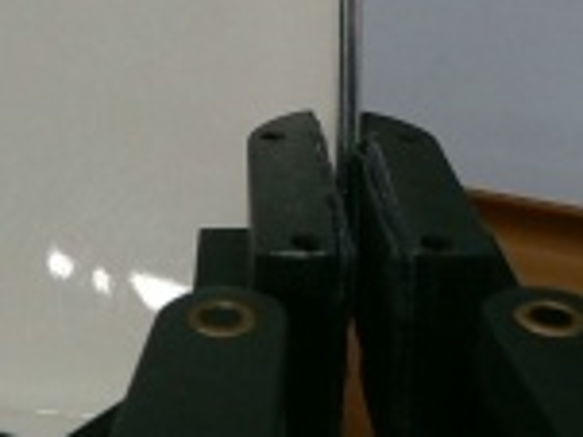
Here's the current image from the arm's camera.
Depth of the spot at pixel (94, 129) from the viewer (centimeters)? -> The estimated depth of the spot at pixel (94, 129) from the camera is 15.9 centimeters.
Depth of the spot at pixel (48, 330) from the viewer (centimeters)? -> The estimated depth of the spot at pixel (48, 330) from the camera is 14.9 centimeters.
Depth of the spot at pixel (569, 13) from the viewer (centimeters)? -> The estimated depth of the spot at pixel (569, 13) from the camera is 30.8 centimeters.
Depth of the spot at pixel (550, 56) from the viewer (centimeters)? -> The estimated depth of the spot at pixel (550, 56) from the camera is 29.9 centimeters.
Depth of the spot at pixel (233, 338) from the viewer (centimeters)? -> The estimated depth of the spot at pixel (233, 338) from the camera is 6.7 centimeters.
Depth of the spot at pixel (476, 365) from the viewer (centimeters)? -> The estimated depth of the spot at pixel (476, 365) from the camera is 7.2 centimeters.
